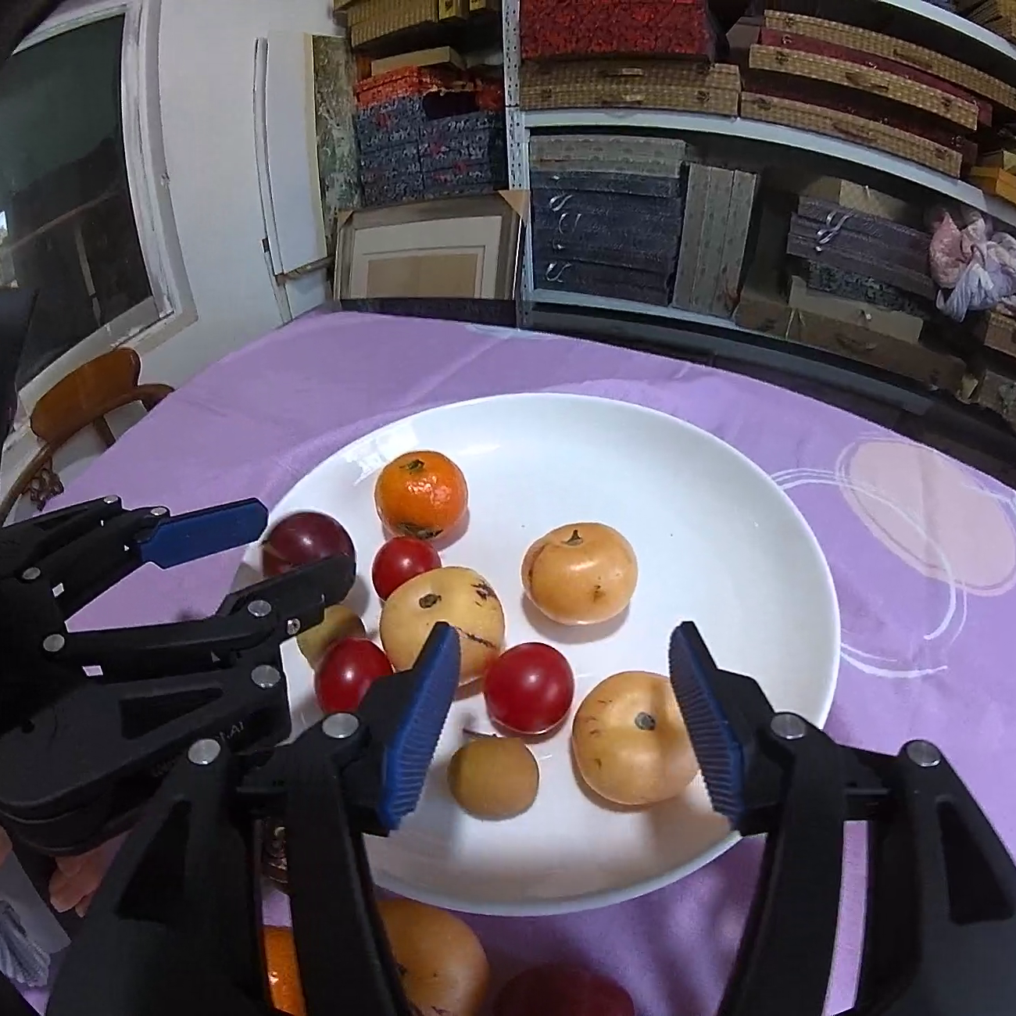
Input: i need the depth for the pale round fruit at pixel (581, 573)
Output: 17.2 cm.
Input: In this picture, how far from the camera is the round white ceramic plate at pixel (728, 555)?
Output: 21.6 cm.
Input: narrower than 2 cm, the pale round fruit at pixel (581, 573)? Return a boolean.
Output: False
